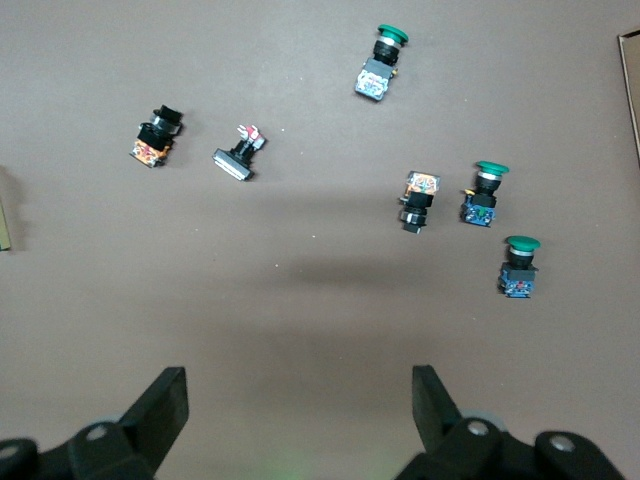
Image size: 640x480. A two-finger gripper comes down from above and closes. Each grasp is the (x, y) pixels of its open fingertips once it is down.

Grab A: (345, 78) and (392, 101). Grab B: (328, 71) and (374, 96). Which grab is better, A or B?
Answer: A

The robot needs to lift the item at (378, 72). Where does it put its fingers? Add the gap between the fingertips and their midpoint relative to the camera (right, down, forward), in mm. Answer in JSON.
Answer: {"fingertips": [[359, 56], [404, 75]], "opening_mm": 59, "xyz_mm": [72, -212, 467]}

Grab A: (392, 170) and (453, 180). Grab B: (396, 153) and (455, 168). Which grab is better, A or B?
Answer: A

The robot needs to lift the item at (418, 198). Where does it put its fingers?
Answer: [[394, 202], [441, 192]]

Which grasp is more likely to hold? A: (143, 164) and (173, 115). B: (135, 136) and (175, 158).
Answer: B

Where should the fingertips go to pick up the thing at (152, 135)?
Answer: [[155, 169], [169, 101]]

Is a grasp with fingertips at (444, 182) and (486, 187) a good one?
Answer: No

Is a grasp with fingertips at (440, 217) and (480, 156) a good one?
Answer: No

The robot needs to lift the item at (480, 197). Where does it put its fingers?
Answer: [[457, 188], [499, 196]]

